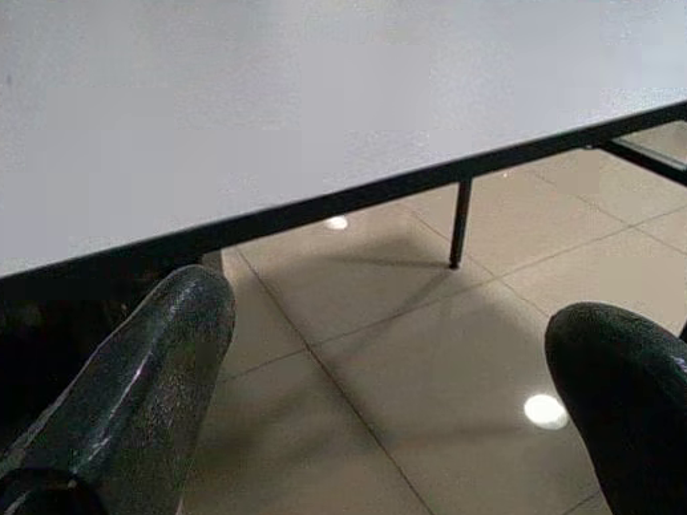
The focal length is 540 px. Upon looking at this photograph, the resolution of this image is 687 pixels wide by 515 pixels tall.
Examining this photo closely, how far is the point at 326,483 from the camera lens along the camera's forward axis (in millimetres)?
884

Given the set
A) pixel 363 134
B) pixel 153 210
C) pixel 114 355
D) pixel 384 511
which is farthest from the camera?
pixel 384 511

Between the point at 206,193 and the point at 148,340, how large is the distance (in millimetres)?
209

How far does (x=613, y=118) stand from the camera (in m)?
0.373

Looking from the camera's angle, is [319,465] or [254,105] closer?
[254,105]

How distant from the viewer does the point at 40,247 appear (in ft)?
0.760

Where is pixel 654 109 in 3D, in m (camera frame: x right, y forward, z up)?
(0.226, 0.394, 0.107)

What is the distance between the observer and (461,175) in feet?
1.053

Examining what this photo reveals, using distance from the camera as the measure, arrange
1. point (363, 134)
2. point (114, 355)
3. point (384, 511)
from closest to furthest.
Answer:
point (114, 355)
point (363, 134)
point (384, 511)

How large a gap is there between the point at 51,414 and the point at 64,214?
21.8cm

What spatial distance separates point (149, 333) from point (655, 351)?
0.071 m

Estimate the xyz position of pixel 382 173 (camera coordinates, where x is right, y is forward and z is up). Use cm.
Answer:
(2.1, 29.7, 4.6)

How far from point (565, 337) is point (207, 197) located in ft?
0.685

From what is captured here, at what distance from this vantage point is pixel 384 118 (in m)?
0.361

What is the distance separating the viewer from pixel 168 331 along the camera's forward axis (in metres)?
0.077

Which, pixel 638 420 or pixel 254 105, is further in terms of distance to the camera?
pixel 254 105

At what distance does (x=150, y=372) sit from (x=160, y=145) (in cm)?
27.5

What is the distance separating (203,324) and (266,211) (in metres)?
0.179

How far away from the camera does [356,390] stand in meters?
1.047

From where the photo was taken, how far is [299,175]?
0.291 metres

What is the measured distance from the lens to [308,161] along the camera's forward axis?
30.5 cm

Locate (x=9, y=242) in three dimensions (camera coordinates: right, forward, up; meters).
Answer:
(-0.143, 0.234, 0.006)

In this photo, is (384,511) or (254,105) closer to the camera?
(254,105)
